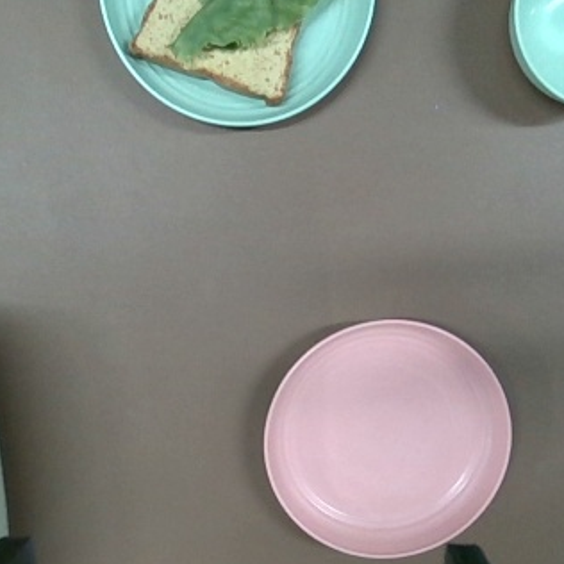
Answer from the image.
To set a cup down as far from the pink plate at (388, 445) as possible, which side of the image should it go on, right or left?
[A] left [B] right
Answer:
[A]
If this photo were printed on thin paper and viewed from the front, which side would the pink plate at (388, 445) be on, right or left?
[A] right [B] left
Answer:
[A]
